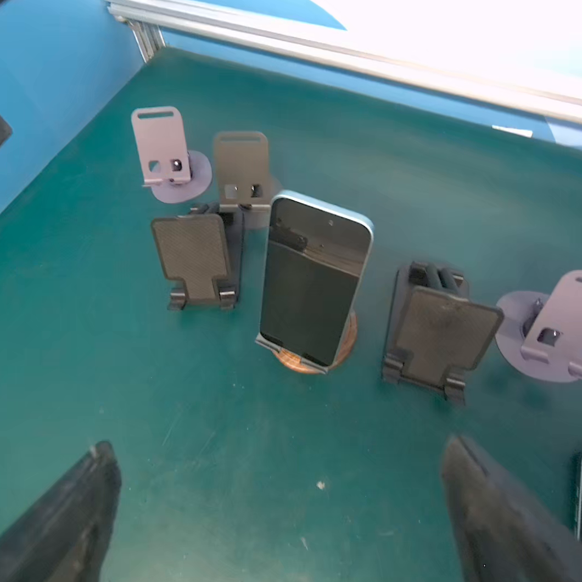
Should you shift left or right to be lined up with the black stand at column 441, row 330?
right
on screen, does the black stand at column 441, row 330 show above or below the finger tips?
above
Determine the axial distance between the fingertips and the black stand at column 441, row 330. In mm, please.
169 mm
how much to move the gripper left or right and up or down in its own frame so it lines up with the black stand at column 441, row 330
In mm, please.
right by 134 mm, down by 97 mm
